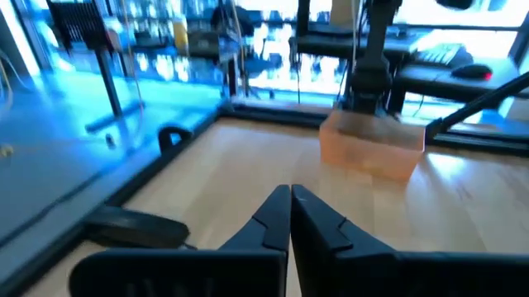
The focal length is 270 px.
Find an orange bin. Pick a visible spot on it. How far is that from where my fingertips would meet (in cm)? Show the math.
Where the fingertips would meet: at (291, 198), depth ≈ 11.0 cm
Orange bin: at (374, 144), depth ≈ 48.3 cm
Forward = object depth - fingertip depth = 48.3 - 11.0 = 37.3 cm
Right of the fingertips ≈ 18.4 cm
Down from the fingertips ≈ -3.1 cm
Straight-line distance = √(forward² + right² + down²) = √(37.3² + 18.4² + (-3.1)²) = 41.7 cm
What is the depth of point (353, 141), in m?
0.498
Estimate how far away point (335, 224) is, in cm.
7.0
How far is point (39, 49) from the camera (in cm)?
373.0
